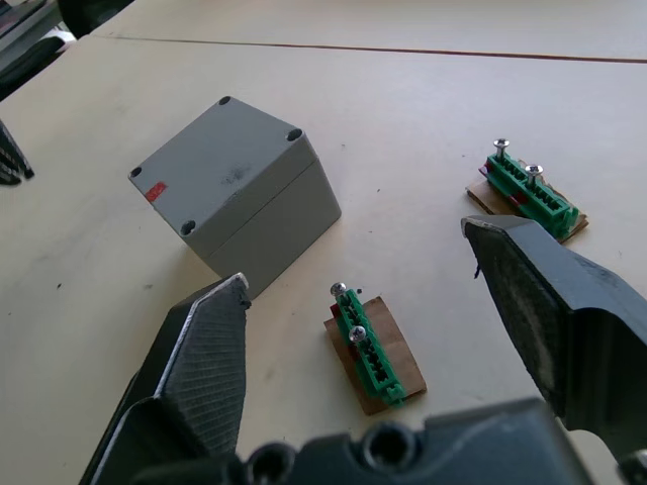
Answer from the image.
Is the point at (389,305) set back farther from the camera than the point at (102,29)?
nope
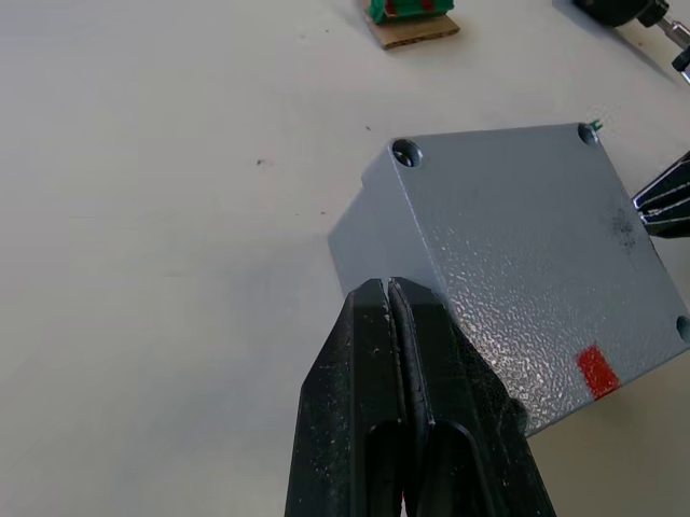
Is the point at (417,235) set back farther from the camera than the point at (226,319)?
nope
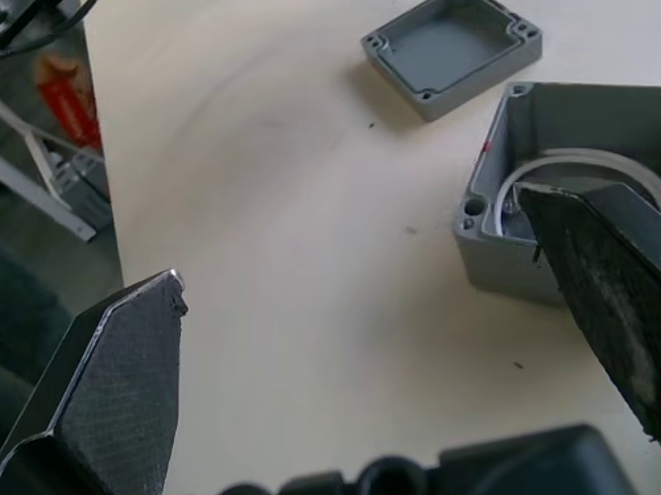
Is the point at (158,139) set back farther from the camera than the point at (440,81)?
yep
